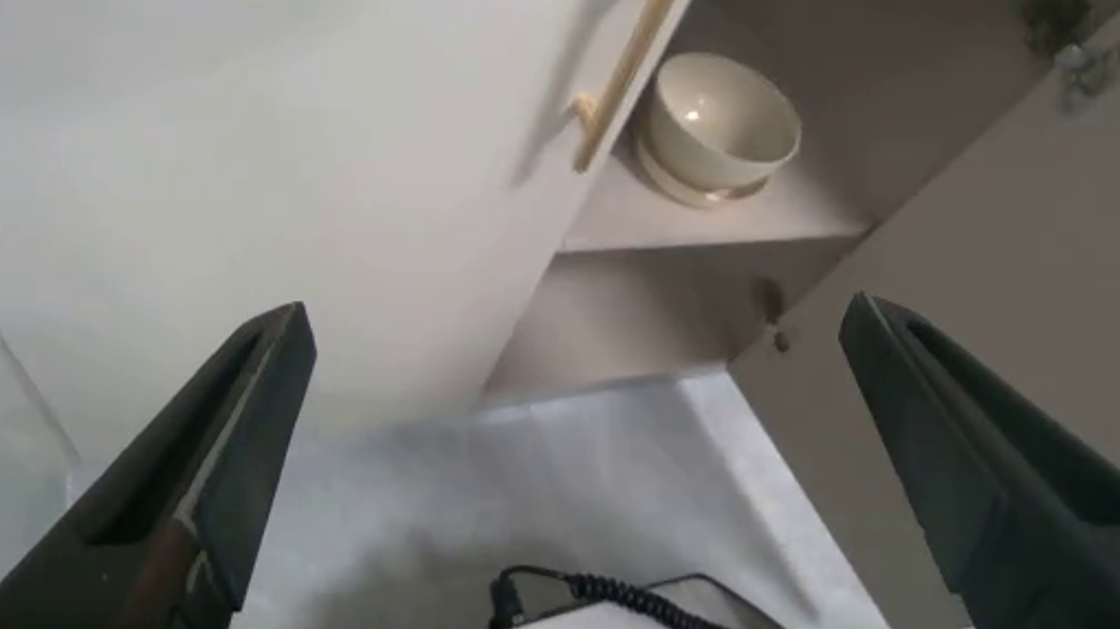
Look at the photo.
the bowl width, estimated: 14.7 centimetres
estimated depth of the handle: 42.8 centimetres
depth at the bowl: 72.2 centimetres
